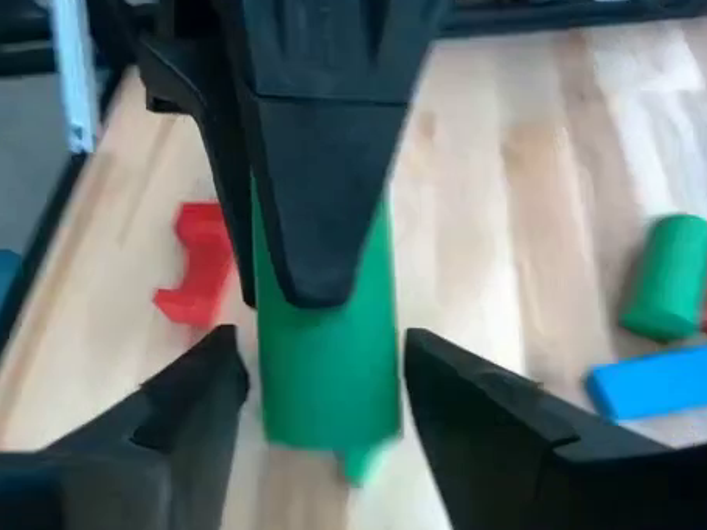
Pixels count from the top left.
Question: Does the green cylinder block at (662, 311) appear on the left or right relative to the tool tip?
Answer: right

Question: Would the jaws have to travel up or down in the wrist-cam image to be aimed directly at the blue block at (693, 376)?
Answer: down

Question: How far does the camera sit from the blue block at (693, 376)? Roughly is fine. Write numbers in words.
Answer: two hundred thirty-one millimetres

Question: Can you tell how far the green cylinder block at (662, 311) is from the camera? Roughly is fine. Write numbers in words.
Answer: two hundred thirty-eight millimetres

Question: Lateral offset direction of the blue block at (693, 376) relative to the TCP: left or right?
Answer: right

